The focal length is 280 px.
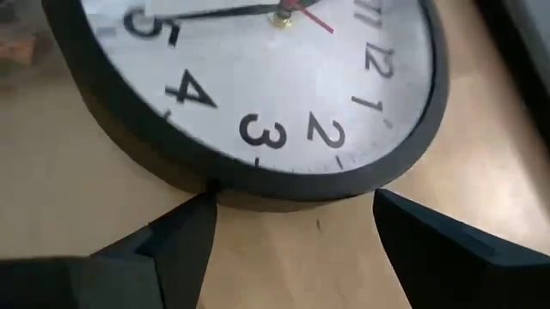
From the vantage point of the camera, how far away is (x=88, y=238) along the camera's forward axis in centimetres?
14.0

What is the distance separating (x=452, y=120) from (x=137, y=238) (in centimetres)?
22.9

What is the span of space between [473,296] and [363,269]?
0.117 meters

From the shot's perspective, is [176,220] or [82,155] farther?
[82,155]

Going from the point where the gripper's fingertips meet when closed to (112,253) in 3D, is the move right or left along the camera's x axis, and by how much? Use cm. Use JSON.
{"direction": "left", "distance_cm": 4.6}

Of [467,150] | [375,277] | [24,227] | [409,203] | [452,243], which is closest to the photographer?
[452,243]

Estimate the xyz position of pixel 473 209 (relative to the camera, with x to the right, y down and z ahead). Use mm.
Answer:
(144, 39, 200)

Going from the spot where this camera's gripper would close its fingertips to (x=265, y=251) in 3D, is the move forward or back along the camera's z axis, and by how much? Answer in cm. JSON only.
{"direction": "forward", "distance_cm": 5.0}

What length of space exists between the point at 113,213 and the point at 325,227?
119 millimetres

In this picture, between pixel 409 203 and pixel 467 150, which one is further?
pixel 467 150

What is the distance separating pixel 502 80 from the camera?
0.231 meters

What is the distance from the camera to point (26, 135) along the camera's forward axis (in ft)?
0.472

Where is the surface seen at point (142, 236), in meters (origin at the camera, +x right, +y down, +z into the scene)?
(-0.032, 0.020, 0.068)

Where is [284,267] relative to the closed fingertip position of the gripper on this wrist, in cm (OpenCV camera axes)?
(-0.4, 4.6, 5.1)

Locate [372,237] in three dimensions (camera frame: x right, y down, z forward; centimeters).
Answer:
(6.2, 5.2, 17.7)

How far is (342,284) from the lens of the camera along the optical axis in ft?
0.542

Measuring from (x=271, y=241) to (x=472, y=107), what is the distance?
0.191m

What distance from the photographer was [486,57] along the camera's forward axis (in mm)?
235

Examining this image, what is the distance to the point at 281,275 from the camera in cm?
15.8

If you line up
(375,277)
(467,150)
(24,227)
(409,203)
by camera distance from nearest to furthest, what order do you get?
(409,203) → (24,227) → (375,277) → (467,150)

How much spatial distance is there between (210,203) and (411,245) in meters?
0.065

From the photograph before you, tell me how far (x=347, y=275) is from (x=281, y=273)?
41 mm

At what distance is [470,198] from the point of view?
0.659 ft

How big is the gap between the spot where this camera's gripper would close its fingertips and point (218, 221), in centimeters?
6.6

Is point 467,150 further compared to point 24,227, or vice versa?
point 467,150

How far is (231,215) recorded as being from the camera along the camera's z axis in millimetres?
160

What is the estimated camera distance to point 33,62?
0.498 ft
